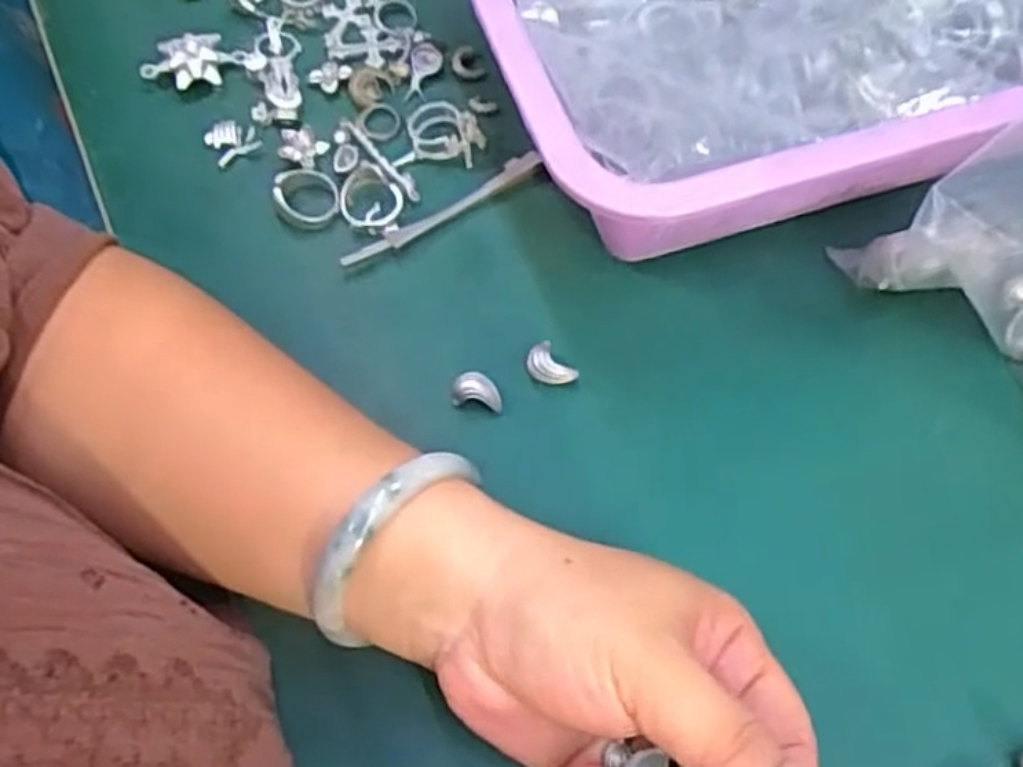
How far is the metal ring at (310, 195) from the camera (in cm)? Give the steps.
Edges: (271, 199), (338, 199)
Actual size ≈ 2.8 cm
Size in the image = 338 - 271 = 67 px
Focal length ≈ 910 px
Distance from the camera = focal length · actual size / size in the image = 910 · 2.8 / 67 = 38.0 cm
